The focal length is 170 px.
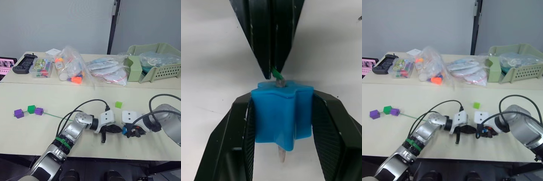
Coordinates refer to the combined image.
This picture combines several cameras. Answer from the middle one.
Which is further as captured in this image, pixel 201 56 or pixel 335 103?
pixel 201 56

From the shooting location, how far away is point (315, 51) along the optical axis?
0.344 ft

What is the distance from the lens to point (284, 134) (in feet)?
0.263

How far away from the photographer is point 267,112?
0.273ft

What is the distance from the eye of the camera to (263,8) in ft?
0.217

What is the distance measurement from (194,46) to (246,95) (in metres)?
0.047

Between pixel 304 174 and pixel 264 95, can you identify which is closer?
pixel 264 95

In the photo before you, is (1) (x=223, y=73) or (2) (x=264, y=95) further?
(1) (x=223, y=73)

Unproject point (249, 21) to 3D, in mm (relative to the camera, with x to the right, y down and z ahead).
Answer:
(-9, -28, 69)

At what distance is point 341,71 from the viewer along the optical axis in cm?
10.9

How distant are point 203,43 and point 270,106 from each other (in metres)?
0.057

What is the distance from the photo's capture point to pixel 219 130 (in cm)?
6.5

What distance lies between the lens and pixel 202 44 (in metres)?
0.100

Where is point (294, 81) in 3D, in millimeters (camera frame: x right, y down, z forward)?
(14, -6, 105)

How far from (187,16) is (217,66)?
0.035 m

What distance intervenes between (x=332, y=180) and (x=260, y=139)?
3.6 cm

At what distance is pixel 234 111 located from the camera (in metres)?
0.072
